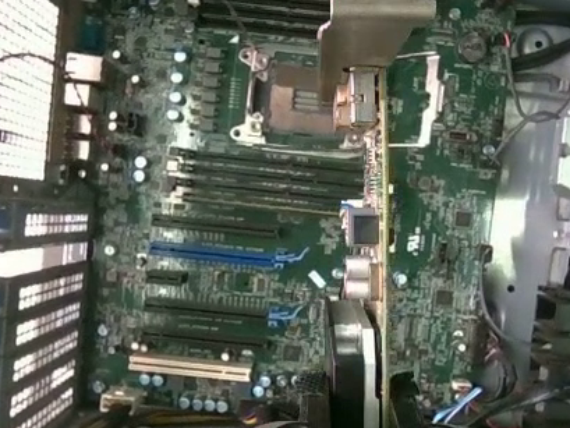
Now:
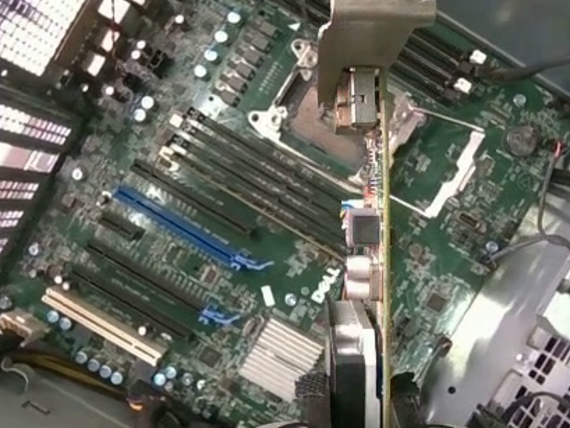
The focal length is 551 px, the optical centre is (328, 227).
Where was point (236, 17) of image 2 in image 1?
[181, 55]
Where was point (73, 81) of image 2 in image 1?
[71, 173]
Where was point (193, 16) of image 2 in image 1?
[144, 71]
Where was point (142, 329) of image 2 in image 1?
[225, 355]
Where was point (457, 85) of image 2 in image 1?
hidden
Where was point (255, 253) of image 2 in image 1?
[290, 247]
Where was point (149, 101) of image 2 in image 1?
[141, 160]
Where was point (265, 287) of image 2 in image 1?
[311, 273]
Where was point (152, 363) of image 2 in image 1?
[246, 379]
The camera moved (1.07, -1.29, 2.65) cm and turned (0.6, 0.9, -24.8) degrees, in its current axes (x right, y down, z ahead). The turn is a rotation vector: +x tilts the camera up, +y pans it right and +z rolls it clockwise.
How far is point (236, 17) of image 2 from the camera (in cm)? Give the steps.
In image 1: (181, 55)
Lens distortion: small
Corrected for the turn = (181, 55) rotated by (-0.6, -0.9, 24.8) degrees = (257, 13)
Shift in x = 257 − 236 = 21 px
Pixels from centre = 257 − 328 = -71 px
Depth = (focal length × move right − pixels from centre × move ahead) ÷ shift = (551 × 1.07 − (-71) × 2.65) ÷ 21 = (589.57 − (-188.15)) ÷ 21 = 777.72 ÷ 21 = 37.0 cm
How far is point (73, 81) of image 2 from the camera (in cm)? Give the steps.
In image 1: (71, 173)
Lens distortion: small
Corrected for the turn = (71, 173) rotated by (-0.6, -0.9, 24.8) degrees = (107, 73)
Shift in x = 107 − 73 = 34 px
Pixels from centre = 107 − 328 = -221 px
Depth = (focal length × move right − pixels from centre × move ahead) ÷ shift = (551 × 1.07 − (-221) × 2.65) ÷ 34 = (589.57 − (-585.65)) ÷ 34 = 1175.22 ÷ 34 = 34.6 cm
